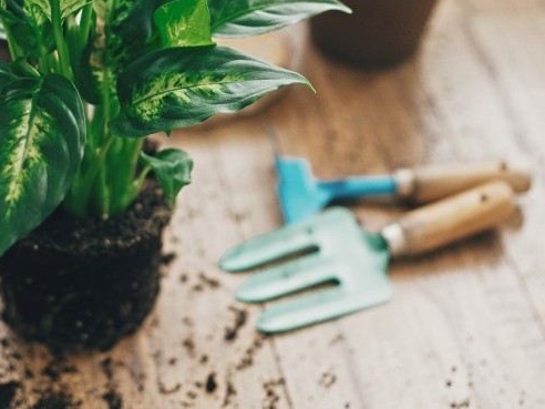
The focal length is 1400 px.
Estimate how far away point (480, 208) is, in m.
1.012
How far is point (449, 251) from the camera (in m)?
1.036
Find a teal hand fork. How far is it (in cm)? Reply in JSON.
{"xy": [352, 255], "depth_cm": 101.1}
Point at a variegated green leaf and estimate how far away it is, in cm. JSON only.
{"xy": [27, 159], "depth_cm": 77.2}
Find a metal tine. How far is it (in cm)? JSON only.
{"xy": [322, 306], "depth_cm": 98.1}
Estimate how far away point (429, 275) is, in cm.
101.7
